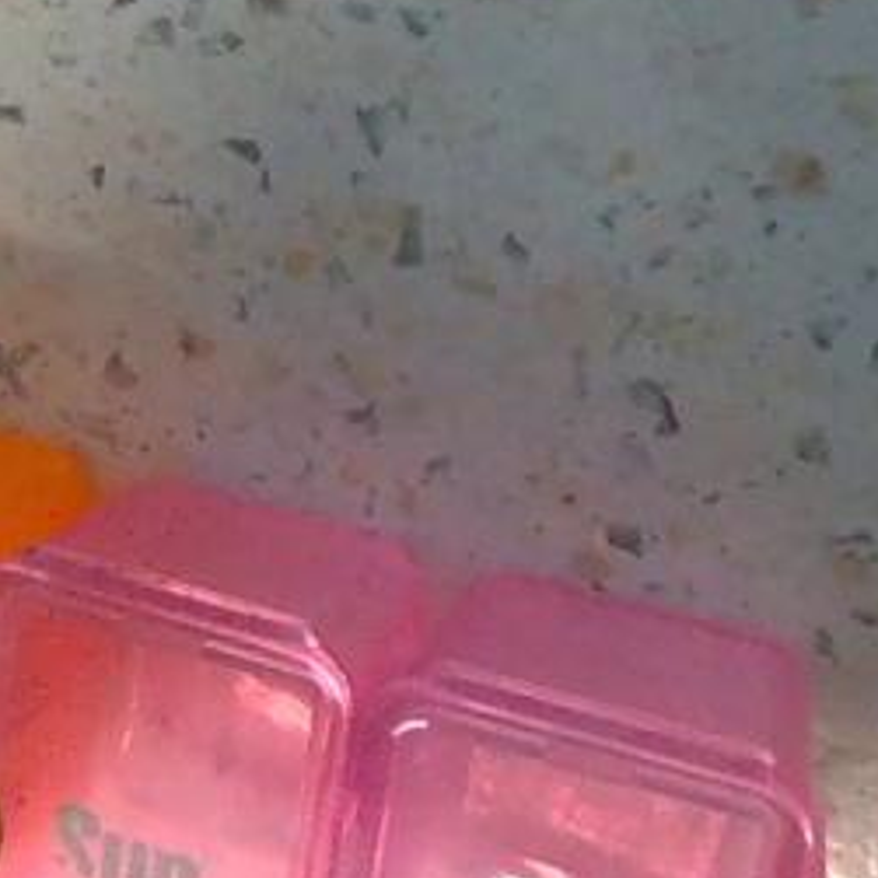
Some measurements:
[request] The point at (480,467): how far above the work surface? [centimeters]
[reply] 0.0 cm.
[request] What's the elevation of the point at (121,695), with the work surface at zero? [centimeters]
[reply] 2.1 cm.
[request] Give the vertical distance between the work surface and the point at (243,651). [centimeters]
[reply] 2.1 cm.
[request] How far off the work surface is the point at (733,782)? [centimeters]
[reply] 2.0 cm.
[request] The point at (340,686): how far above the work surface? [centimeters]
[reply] 2.1 cm.
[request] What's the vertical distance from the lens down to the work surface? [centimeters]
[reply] 9.7 cm.
